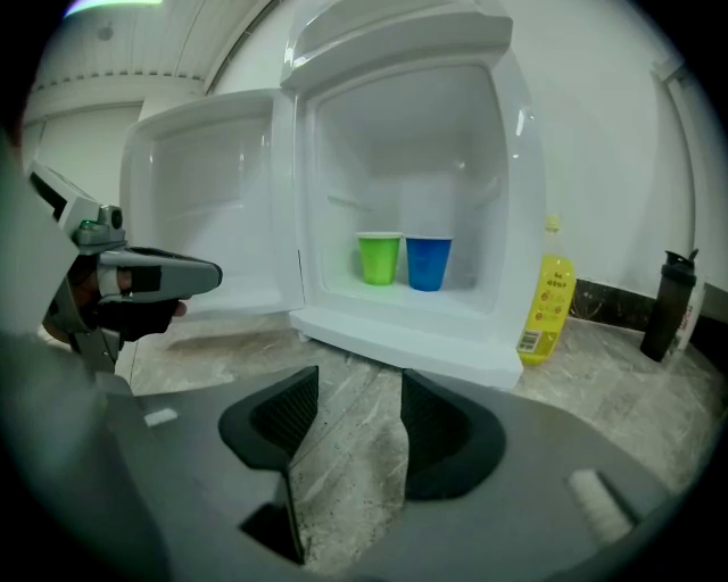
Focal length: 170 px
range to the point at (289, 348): 9.7 inches.
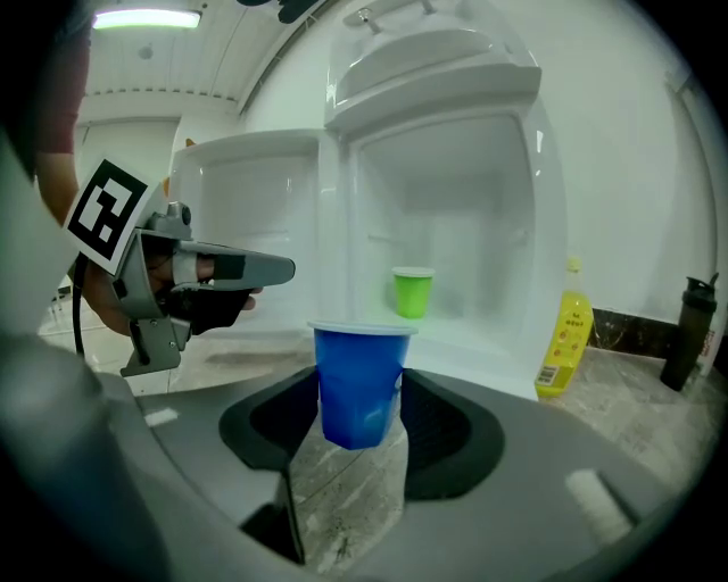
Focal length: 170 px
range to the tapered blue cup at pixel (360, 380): 3.1 inches.
